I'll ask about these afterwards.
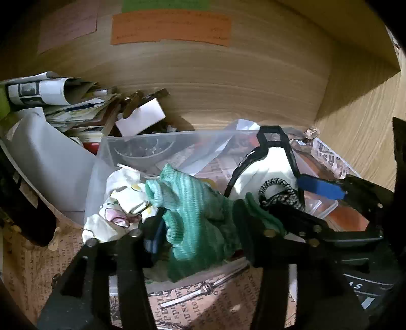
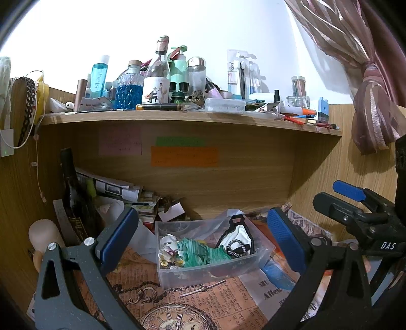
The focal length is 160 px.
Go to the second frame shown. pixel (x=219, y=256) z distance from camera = 28.5 centimeters
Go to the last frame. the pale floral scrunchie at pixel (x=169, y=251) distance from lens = 26.9 centimeters
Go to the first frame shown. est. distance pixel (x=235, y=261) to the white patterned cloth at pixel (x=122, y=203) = 13.1 centimeters
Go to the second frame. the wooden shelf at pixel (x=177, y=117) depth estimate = 23.4 centimeters
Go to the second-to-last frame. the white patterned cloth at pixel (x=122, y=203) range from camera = 10.2 centimeters
